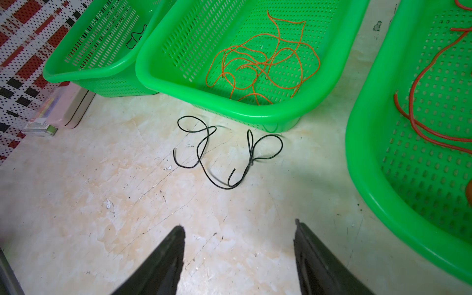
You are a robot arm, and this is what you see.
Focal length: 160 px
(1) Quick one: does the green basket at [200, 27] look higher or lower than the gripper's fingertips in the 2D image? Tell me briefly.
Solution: The green basket at [200, 27] is higher in the 2D image.
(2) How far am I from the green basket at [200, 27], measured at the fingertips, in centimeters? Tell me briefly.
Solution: The green basket at [200, 27] sits 33.4cm from the gripper's fingertips.
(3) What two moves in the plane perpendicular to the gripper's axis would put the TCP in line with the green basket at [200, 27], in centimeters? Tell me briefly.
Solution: Move 7.1cm to the left and 13.4cm up.
